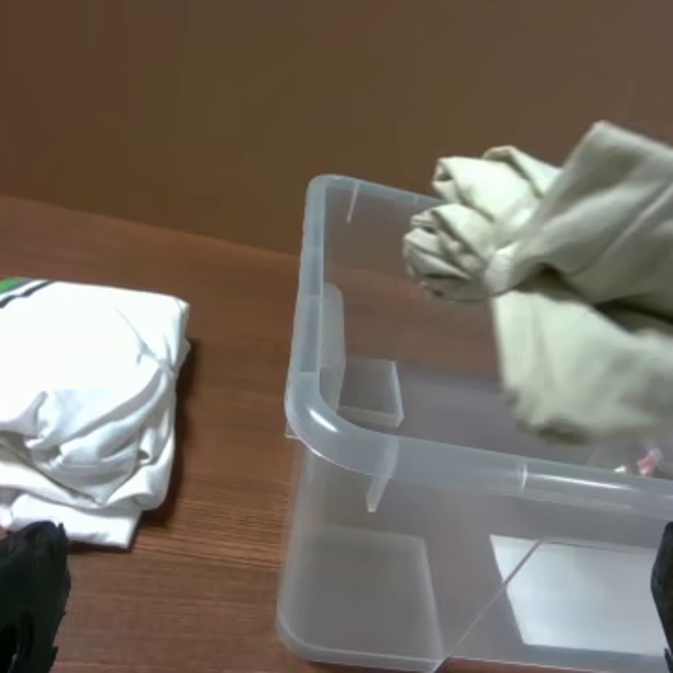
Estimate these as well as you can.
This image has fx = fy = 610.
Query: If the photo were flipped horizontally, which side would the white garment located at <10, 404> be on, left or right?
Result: Right.
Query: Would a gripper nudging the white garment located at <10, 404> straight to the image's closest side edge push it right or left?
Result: Left.
